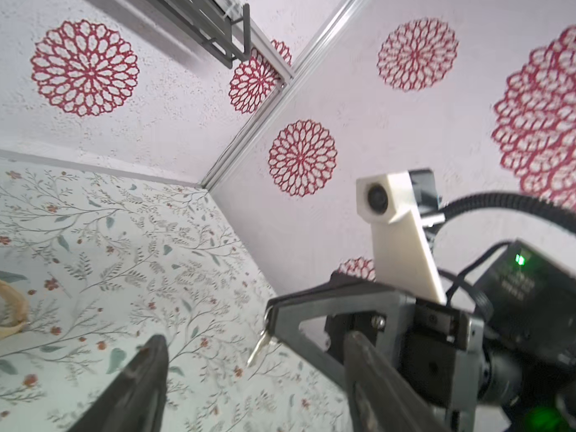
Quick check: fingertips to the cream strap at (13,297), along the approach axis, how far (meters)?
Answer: 0.173 m.
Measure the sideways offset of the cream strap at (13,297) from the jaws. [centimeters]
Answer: Left 27.7 cm.
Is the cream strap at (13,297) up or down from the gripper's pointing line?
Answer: Down.
